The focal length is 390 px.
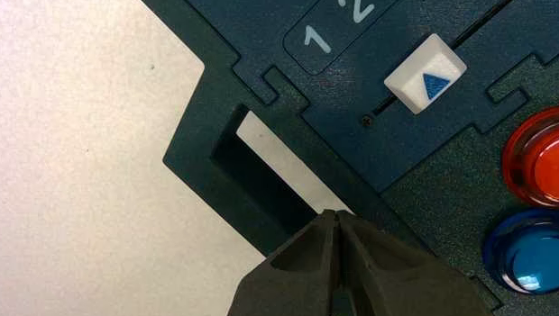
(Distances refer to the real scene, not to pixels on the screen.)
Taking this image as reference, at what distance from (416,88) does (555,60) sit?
43 mm

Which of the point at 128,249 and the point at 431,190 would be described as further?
the point at 128,249

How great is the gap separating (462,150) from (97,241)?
0.24 meters

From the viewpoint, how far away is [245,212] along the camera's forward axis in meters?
0.14

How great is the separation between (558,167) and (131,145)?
21.4cm

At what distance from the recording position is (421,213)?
4.94 inches

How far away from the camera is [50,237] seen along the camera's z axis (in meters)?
0.28

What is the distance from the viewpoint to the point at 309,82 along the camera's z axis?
0.12m

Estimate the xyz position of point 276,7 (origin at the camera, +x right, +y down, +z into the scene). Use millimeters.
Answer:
(-1, -43, 111)

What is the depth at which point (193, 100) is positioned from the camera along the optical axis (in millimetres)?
126

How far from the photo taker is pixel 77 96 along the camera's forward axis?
234 millimetres

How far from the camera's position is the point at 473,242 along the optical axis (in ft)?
0.41

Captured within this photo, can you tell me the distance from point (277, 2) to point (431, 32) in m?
0.04

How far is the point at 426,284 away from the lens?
7.7cm

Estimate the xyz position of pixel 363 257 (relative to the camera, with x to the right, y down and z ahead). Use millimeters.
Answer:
(21, 25, 95)

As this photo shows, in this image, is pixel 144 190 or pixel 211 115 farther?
pixel 144 190

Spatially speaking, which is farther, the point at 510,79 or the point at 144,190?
the point at 144,190

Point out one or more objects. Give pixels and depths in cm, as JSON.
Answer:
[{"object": "white slider", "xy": [426, 73], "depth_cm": 9.6}]
